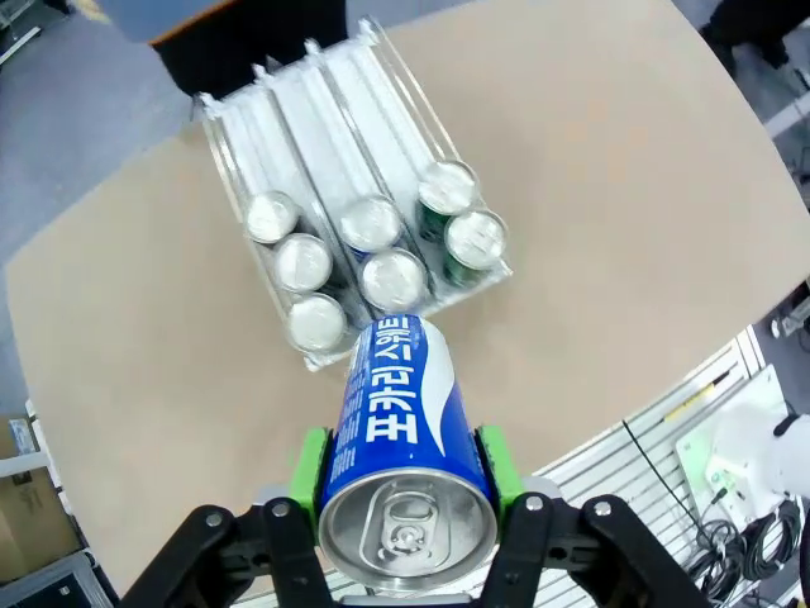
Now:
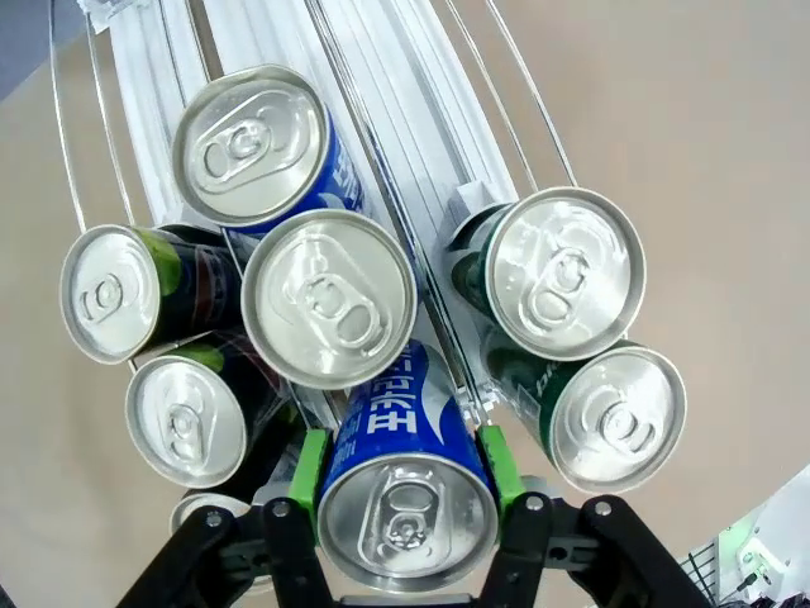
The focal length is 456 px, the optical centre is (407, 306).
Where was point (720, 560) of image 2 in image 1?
[690, 481]
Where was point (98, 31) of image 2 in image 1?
[212, 118]
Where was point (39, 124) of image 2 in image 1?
[175, 172]
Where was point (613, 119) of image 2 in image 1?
[503, 148]
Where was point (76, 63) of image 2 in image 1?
[199, 138]
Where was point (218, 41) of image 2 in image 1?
[290, 128]
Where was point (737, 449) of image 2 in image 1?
[634, 337]
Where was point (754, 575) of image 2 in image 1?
[725, 489]
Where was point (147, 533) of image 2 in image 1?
[237, 424]
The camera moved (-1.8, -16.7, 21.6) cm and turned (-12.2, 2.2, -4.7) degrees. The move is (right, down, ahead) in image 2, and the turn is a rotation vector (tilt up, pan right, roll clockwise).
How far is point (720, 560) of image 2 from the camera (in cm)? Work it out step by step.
Match in image 1: (690, 481)
Lens distortion: too large to triangulate
Depth by eye ≈ 44.6 cm
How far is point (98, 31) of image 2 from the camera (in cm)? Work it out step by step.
Match in image 1: (212, 118)
Lens distortion: too large to triangulate
Depth by eye ≈ 24.0 cm
